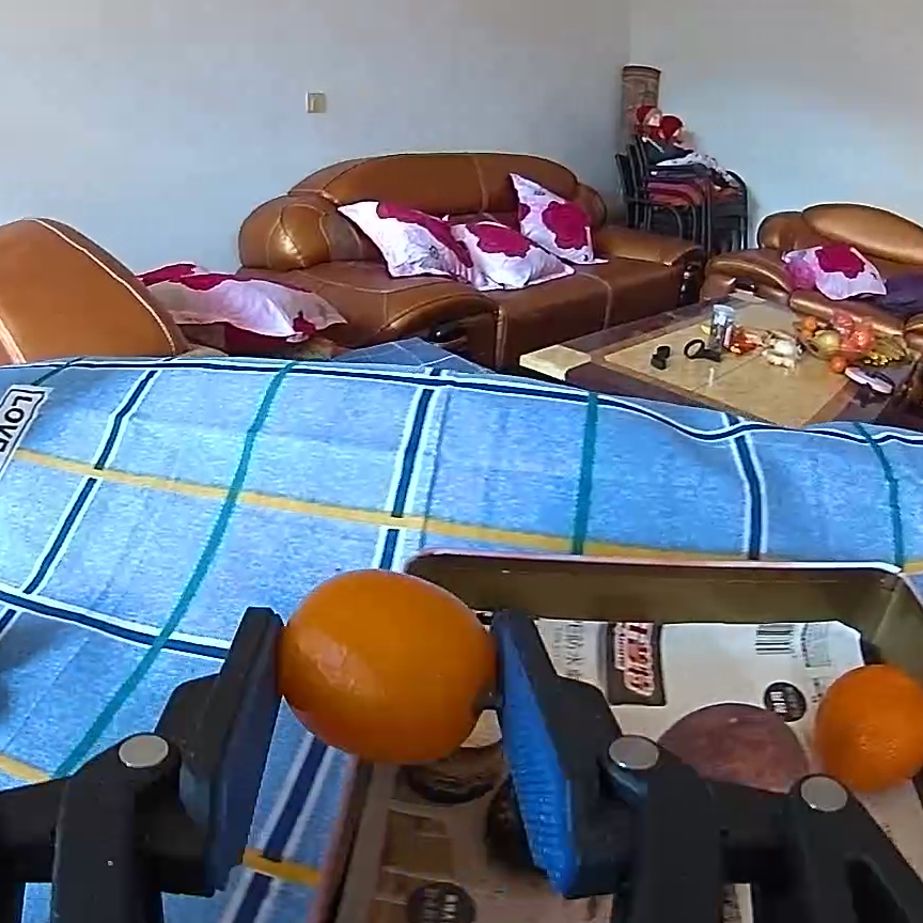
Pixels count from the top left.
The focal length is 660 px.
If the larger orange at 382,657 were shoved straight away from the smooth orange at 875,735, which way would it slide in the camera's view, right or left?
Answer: Left
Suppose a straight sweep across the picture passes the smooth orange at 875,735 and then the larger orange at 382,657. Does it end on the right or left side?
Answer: Left
